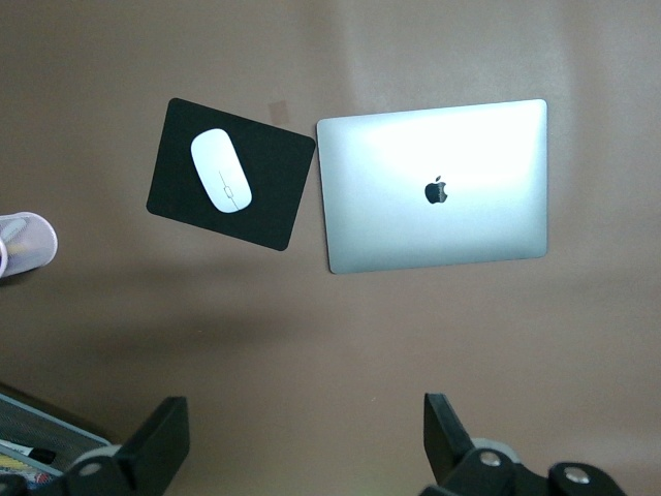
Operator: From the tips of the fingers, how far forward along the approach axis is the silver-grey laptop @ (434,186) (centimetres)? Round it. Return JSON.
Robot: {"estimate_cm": 39}
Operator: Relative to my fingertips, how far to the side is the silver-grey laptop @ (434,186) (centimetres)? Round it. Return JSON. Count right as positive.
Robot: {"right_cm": 15}
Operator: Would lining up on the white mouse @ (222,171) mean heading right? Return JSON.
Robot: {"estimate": false}
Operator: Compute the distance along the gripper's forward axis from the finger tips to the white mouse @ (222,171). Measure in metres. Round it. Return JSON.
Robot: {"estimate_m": 0.38}
